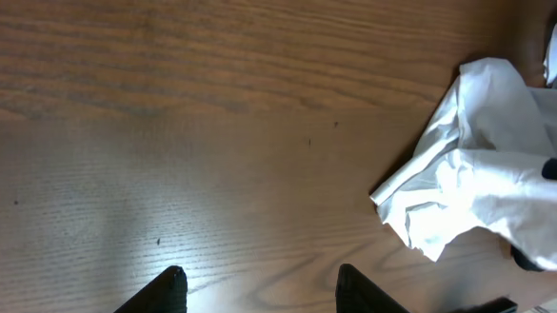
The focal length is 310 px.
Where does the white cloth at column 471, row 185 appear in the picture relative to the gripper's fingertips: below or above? above
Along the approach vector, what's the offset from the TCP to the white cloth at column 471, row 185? 26.7cm
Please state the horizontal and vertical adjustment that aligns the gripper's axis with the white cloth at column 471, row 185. 27.1cm right, 11.2cm down
